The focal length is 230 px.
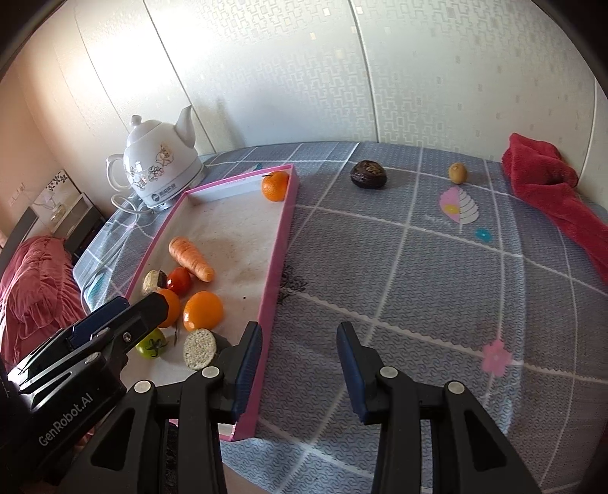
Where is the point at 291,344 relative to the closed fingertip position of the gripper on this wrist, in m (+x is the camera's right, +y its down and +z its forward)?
(-0.007, 0.024, 0.043)

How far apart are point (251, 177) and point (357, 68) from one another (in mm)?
229

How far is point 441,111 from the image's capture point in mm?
234

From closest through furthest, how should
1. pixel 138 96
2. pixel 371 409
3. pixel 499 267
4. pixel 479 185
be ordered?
1. pixel 371 409
2. pixel 499 267
3. pixel 479 185
4. pixel 138 96

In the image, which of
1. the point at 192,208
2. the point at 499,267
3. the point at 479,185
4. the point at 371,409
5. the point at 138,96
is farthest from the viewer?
the point at 138,96

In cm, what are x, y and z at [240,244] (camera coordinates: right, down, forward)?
(-6.5, -2.4, 25.5)

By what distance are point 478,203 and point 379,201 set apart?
0.12 m

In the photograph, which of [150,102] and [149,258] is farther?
[150,102]

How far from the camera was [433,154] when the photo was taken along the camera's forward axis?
0.27 meters

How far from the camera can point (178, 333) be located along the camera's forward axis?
0.662 feet

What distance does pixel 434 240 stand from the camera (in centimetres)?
19.1

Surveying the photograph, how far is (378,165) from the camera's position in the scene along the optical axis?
0.814ft

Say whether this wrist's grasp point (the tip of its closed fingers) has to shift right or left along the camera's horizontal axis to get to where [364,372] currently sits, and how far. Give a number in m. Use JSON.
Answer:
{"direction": "right", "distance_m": 0.023}

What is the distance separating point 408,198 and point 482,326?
0.518ft

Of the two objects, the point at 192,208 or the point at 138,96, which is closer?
the point at 192,208

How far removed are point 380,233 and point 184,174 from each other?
359 mm

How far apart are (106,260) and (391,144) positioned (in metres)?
0.55

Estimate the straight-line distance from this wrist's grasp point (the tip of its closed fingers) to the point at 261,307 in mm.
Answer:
44

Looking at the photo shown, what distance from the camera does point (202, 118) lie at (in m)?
0.42

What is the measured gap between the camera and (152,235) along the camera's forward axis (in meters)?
0.34

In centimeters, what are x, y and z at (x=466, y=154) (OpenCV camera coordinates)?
(26.0, -17.2, 26.3)

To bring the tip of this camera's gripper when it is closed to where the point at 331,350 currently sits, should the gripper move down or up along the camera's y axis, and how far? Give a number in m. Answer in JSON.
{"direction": "down", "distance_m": 0.025}

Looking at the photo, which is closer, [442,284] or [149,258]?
[442,284]

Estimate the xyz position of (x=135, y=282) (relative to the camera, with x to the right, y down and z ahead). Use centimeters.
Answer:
(-20.1, 2.1, 23.5)

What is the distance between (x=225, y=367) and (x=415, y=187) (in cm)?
26.6

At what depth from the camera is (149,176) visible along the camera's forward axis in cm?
33.2

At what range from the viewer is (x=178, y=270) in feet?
0.74
